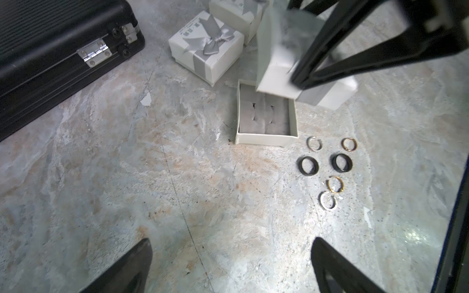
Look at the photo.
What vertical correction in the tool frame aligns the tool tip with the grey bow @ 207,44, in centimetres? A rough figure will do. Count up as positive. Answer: 11
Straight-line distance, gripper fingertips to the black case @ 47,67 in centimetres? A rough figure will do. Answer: 27
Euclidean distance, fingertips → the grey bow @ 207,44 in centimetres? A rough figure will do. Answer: 22
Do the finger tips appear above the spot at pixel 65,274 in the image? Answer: yes
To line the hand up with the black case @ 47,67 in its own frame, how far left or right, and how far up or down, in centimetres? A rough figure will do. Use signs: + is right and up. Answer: -21, 8
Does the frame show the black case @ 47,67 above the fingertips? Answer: yes
